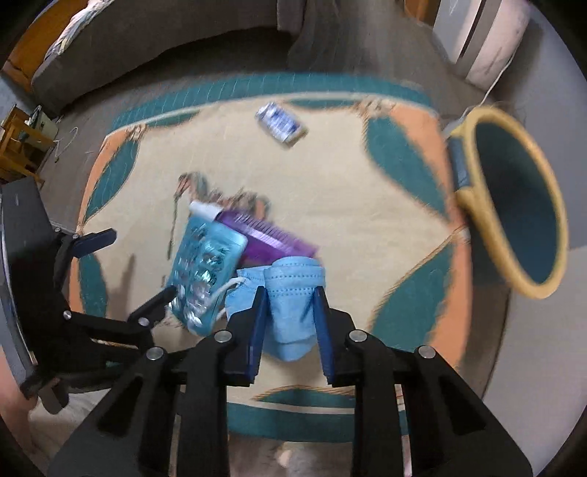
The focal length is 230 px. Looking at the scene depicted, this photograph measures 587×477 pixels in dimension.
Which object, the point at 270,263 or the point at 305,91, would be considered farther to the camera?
the point at 305,91

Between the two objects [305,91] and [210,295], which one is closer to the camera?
[210,295]

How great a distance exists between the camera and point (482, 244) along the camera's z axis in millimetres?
168

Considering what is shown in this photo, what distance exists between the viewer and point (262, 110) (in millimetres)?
224

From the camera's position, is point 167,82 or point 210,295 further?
point 167,82

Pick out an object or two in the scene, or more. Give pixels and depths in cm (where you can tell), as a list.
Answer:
- blue face mask (290, 294): 11.2 cm
- patterned cushion (349, 191): 20.4 cm
- white appliance (488, 40)
- grey sofa (165, 40)
- small wooden table (18, 147)

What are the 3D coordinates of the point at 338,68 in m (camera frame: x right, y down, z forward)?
(0.151, -0.544, 0.551)

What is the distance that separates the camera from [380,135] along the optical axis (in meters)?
0.211

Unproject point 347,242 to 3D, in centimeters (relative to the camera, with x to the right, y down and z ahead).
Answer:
(5.0, 0.2, 19.3)

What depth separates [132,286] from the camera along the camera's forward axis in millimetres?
204

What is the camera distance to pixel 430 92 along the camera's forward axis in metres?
0.512

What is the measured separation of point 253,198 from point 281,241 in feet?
0.216

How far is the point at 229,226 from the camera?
0.180m

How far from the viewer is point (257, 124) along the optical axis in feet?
0.758

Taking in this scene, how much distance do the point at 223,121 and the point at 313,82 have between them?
0.120 m

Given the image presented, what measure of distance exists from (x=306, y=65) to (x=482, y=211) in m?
0.656

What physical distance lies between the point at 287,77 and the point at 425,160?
0.197 meters

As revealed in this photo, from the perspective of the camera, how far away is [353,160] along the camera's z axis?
0.210 m
